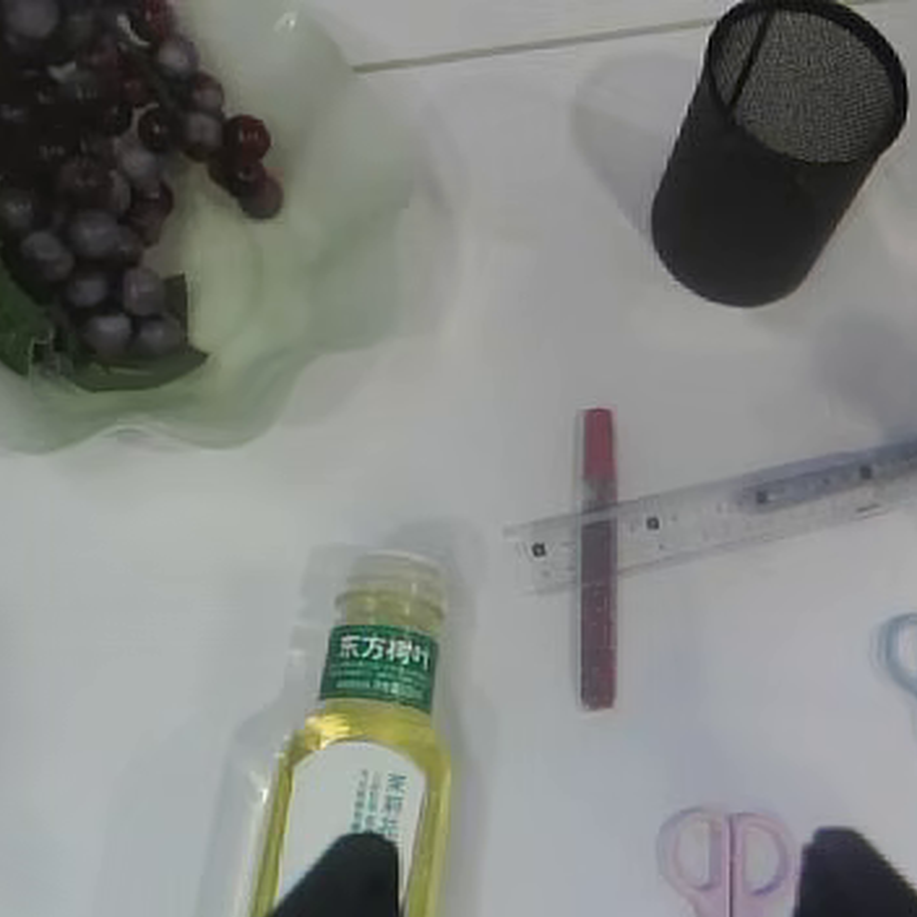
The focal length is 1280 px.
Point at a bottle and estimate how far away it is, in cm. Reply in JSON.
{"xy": [363, 767], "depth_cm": 42.8}
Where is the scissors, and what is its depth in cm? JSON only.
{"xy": [728, 905], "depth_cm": 49.6}
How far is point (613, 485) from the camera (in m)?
0.540
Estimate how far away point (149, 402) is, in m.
0.488
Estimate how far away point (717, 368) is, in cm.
57.4
